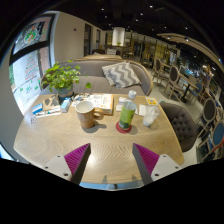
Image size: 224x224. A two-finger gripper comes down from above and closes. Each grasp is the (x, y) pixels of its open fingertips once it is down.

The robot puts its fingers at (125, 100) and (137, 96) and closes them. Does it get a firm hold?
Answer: Yes

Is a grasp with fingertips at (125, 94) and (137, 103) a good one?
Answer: Yes

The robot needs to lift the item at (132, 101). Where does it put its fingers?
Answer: [[122, 98], [140, 101]]

